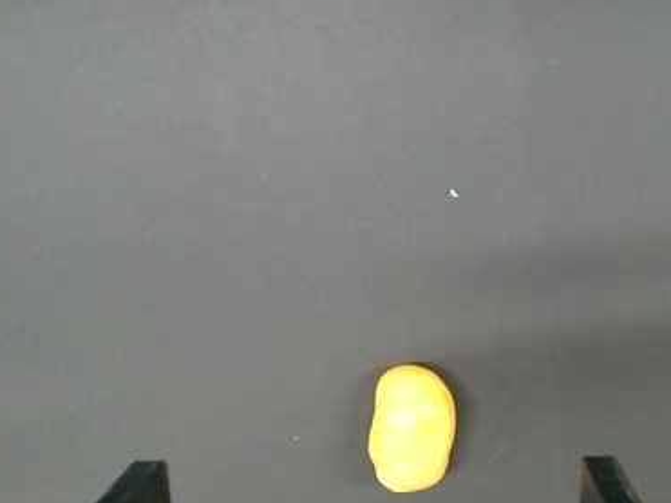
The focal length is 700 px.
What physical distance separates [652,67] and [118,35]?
37.9 cm

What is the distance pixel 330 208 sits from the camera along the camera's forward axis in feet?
1.700

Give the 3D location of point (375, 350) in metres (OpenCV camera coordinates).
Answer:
(0.031, 0.075, 0.534)

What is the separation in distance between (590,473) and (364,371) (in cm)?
40.7

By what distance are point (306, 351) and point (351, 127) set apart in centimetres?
17.2

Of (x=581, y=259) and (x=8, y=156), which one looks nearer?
(x=581, y=259)

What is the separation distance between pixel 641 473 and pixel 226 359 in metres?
0.333

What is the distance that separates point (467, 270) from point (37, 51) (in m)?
0.347

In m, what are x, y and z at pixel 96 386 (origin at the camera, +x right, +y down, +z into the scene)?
(-0.182, 0.104, 0.568)

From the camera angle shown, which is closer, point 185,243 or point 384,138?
point 384,138

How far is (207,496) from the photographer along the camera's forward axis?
574 mm

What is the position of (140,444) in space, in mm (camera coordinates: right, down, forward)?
(-151, 151, 572)

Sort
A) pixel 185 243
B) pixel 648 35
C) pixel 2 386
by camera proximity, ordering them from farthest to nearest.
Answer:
pixel 2 386 → pixel 185 243 → pixel 648 35

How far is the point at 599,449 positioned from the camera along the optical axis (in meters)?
0.525

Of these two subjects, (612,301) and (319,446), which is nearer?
(612,301)

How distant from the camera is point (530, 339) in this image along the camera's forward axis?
1.694 feet

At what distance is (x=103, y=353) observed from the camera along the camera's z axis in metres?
0.562

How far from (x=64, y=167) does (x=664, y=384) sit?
477 mm

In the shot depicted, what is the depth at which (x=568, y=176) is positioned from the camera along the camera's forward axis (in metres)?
0.490

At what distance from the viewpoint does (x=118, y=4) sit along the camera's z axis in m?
0.511

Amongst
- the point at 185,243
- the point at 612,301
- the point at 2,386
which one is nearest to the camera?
the point at 612,301

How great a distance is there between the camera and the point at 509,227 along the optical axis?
50.3 cm

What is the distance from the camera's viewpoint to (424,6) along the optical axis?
48.3 centimetres
